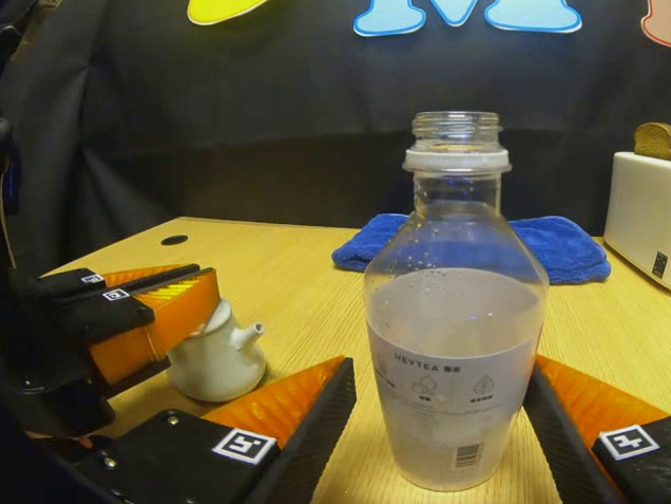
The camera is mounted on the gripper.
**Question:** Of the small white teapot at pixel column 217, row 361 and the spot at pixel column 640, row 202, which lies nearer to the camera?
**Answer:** small white teapot at pixel column 217, row 361

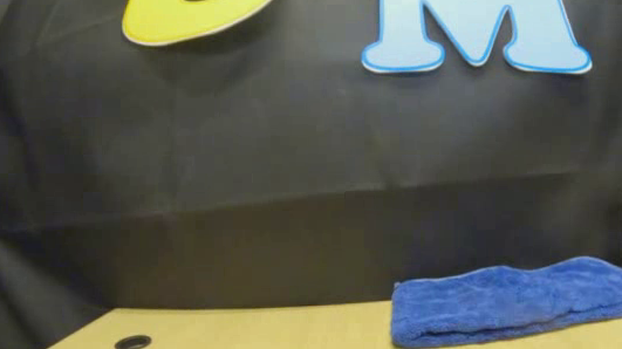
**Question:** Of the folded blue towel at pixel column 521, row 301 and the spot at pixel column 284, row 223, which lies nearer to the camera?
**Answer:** folded blue towel at pixel column 521, row 301

